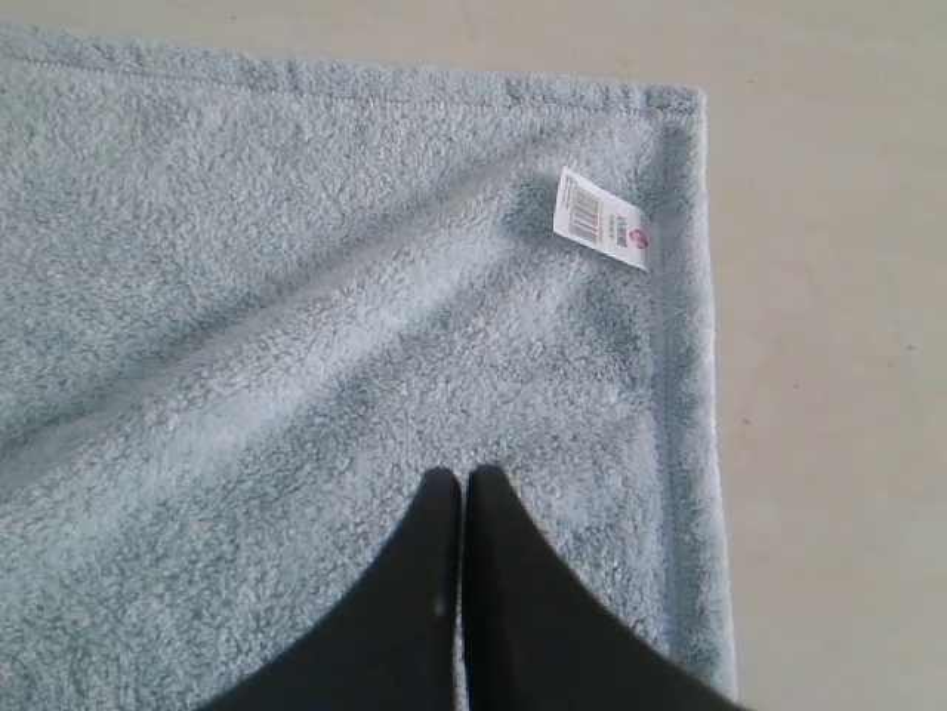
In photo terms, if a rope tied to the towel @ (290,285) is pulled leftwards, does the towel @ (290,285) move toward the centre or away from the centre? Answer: away from the centre
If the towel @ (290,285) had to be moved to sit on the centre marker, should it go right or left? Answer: right
